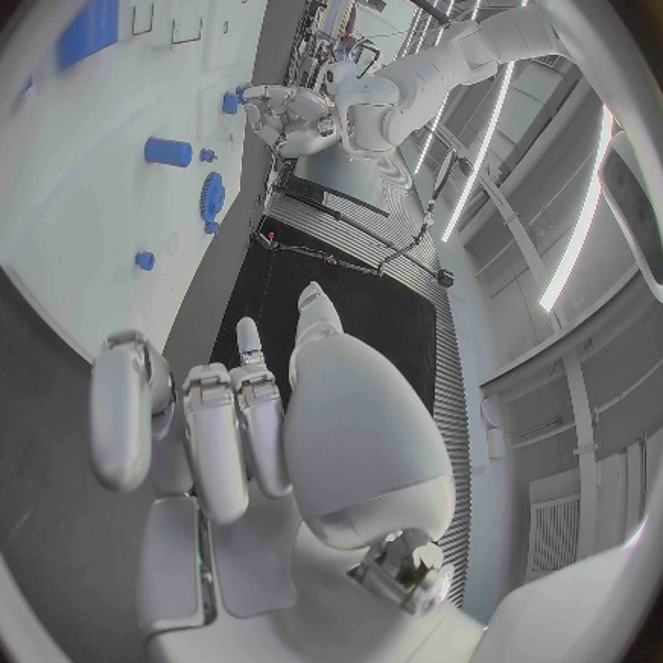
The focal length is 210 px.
Input: Depth order question: does the gear @ <209, 198> come after point <130, 310> going away from the camera? Write 1 for yes and 0 for no.
Output: 1
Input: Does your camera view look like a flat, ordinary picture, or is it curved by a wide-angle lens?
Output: Curved by a wide-angle lens
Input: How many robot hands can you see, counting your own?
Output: Two
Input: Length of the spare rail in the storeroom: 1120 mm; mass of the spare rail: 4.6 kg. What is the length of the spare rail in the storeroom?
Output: 1120 mm
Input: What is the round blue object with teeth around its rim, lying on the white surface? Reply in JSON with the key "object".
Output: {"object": "gear"}
Input: how far the gear @ <209, 198> from point <187, 341>
Output: 21.2 centimeters
